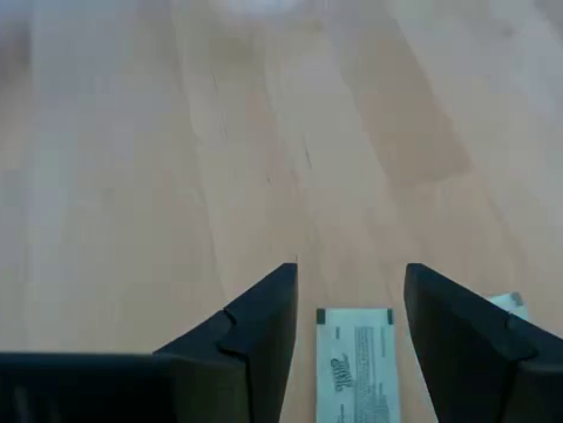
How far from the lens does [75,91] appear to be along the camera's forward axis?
0.246 metres

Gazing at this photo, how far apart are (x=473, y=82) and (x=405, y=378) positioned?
0.177 metres

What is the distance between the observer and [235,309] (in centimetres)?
7.6

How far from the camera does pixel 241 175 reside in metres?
0.210

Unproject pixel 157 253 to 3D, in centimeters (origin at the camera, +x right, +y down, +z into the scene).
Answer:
(-6.2, 2.1, 19.5)

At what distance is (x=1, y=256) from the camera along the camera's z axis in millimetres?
201

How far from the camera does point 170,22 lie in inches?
10.53

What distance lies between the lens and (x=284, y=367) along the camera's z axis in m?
0.088

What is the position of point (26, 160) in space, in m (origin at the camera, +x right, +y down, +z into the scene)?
(-0.146, -0.029, 0.226)

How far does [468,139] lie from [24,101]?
270mm

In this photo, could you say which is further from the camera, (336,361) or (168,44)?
(168,44)

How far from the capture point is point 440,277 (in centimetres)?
9.2

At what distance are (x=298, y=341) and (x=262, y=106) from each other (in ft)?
0.448

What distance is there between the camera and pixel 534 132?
20.7 cm

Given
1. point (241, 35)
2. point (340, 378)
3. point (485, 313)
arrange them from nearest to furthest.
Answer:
1. point (485, 313)
2. point (340, 378)
3. point (241, 35)

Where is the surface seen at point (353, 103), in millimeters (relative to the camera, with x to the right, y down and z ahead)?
(43, -64, 225)

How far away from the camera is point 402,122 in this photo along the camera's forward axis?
8.54 inches

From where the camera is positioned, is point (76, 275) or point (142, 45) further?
point (142, 45)

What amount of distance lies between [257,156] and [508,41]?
18.1cm

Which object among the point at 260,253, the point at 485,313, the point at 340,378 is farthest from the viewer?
the point at 260,253

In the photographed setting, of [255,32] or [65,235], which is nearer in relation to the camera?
[65,235]

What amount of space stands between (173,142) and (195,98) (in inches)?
1.34

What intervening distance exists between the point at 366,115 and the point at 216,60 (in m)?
0.105
